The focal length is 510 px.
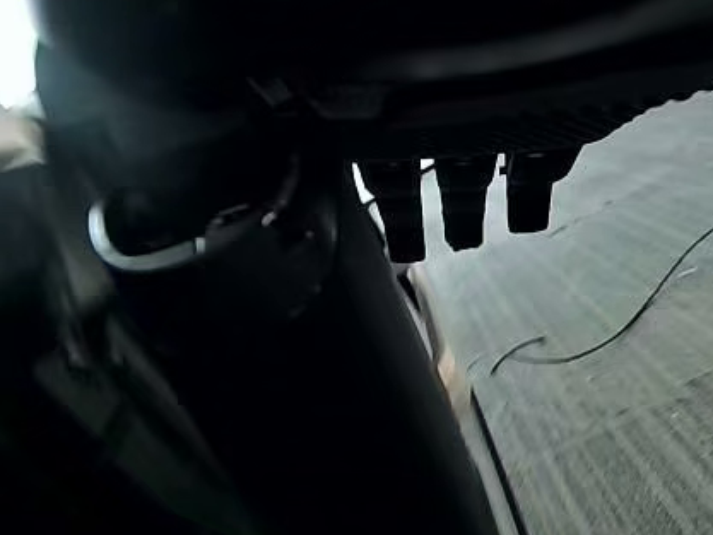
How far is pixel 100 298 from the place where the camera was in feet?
0.26

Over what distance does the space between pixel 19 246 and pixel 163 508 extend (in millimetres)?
45

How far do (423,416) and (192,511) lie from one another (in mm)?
41

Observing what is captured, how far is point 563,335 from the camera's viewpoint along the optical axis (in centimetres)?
101.8

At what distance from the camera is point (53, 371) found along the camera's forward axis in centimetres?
8.1

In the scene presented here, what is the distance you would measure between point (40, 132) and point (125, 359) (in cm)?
3.3

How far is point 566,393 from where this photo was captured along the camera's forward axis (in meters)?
0.86

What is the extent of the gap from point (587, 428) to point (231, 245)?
2.785 feet

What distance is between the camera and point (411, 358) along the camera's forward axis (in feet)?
0.24

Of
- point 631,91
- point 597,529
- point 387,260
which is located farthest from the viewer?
point 597,529

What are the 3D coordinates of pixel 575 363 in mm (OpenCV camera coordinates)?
(410, 180, 923)

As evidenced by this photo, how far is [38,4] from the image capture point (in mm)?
53

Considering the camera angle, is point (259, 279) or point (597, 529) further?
point (597, 529)

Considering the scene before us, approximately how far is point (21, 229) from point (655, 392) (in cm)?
87.4

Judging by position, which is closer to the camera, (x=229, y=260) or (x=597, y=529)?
(x=229, y=260)

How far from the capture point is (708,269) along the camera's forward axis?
0.94 metres

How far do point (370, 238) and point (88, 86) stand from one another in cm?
3.6

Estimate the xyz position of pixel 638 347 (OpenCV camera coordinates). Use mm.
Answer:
(499, 143, 866)

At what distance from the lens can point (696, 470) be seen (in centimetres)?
61.6

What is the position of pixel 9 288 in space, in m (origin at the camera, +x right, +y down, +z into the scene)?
(-0.052, 0.003, 0.081)

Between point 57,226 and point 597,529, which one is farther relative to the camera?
point 597,529

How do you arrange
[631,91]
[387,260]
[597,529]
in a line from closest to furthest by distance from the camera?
1. [631,91]
2. [387,260]
3. [597,529]

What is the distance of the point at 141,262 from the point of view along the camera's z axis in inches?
2.22
